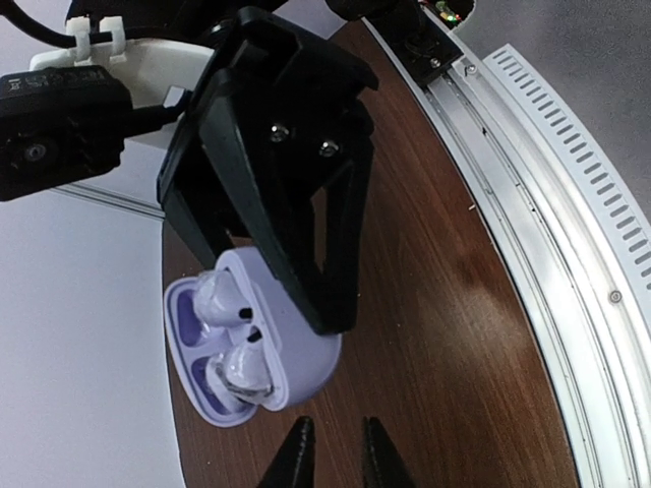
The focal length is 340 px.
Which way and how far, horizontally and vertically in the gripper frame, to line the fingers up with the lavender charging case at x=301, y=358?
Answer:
left 10 millimeters; up 26 millimeters
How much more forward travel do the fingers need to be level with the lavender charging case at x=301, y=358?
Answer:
5 millimeters
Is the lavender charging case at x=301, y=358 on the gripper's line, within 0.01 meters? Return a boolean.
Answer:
false
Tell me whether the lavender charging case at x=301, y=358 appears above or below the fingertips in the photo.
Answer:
above
